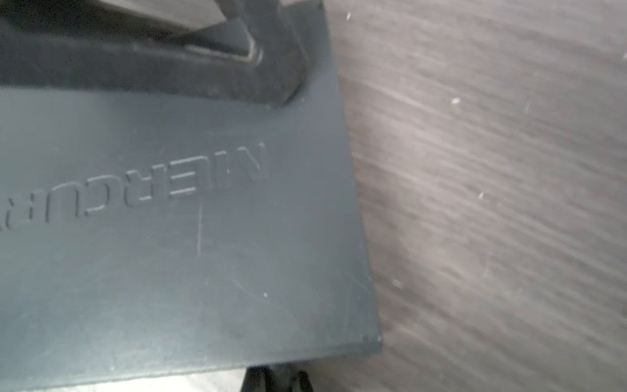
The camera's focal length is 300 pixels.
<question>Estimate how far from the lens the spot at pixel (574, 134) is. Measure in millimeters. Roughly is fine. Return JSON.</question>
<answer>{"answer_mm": 106}</answer>
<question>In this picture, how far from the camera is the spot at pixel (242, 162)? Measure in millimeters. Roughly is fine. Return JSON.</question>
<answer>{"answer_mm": 96}</answer>
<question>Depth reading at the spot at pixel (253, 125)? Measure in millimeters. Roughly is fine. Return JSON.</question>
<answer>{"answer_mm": 99}</answer>
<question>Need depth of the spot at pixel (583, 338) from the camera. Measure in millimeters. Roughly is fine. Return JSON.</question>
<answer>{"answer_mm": 91}</answer>
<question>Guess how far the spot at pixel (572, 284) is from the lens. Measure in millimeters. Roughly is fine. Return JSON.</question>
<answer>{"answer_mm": 95}</answer>
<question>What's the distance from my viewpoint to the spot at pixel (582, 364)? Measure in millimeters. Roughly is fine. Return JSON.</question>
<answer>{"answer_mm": 89}</answer>
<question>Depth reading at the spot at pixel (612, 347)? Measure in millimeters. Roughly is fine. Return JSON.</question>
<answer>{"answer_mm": 89}</answer>
